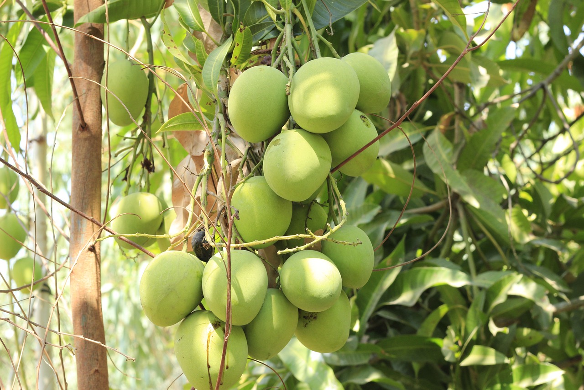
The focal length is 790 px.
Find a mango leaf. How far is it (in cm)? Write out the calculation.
Location: (421, 283)
Endpoints: (383, 296), (467, 274)
Size in the image = √((467 - 383)² + (296 - 274)²) = 87 px
Real size ≈ 14.4 cm
Depth = focal length × real size / size in the image = 790 × 14.4 / 87 = 130.8 cm
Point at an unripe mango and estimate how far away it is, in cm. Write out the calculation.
Location: (258, 103)
Endpoints: (251, 141), (266, 66)
Size in the image = √((266 - 251)² + (141 - 66)²) = 76 px
Real size ≈ 8.5 cm
Depth = focal length × real size / size in the image = 790 × 8.5 / 76 = 88.4 cm
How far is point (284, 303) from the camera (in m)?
0.86
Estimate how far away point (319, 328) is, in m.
0.87
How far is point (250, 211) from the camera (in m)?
0.86
